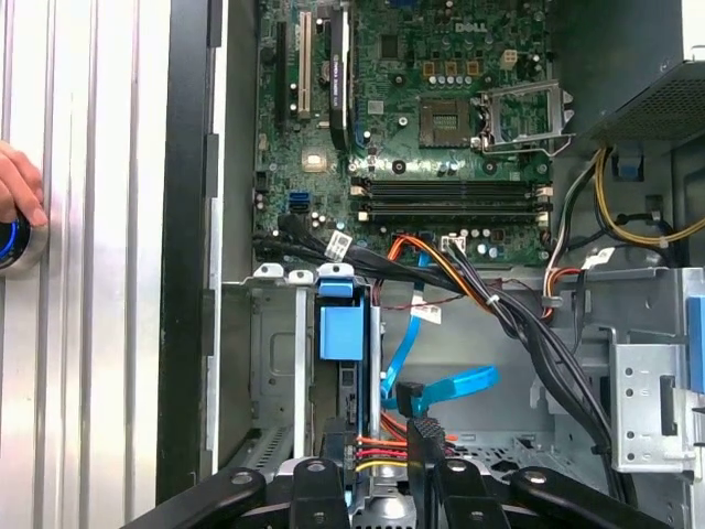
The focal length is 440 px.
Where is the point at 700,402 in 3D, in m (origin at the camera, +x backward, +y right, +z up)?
(-0.208, 0.168, -0.064)

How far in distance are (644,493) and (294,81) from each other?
37.0 cm

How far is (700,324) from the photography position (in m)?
0.202

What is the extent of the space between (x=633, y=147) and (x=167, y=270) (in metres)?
0.356

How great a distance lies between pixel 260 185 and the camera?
359 millimetres

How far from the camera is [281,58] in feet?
1.200

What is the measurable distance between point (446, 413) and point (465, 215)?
167 millimetres

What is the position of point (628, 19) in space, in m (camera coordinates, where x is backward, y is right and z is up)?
(-0.266, 0.172, 0.154)

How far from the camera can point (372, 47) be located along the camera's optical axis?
0.370 m

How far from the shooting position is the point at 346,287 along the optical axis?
0.213m

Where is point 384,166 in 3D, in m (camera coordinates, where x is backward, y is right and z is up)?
(-0.364, 0.029, 0.085)

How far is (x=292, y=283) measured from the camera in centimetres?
22.0

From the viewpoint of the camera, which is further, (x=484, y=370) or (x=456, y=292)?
(x=456, y=292)

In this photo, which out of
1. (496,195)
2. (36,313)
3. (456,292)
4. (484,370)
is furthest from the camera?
(36,313)

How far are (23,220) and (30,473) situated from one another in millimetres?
218

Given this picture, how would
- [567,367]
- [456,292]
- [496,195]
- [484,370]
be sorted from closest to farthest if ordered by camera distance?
[484,370] → [567,367] → [456,292] → [496,195]

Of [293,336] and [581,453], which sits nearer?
[581,453]

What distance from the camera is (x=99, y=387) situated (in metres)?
0.379

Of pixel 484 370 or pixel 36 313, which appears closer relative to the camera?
pixel 484 370

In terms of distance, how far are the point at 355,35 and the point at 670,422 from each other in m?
0.353

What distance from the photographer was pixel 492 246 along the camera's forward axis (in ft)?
1.171

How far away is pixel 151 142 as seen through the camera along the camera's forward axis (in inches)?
15.38

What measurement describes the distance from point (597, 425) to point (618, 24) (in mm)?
248
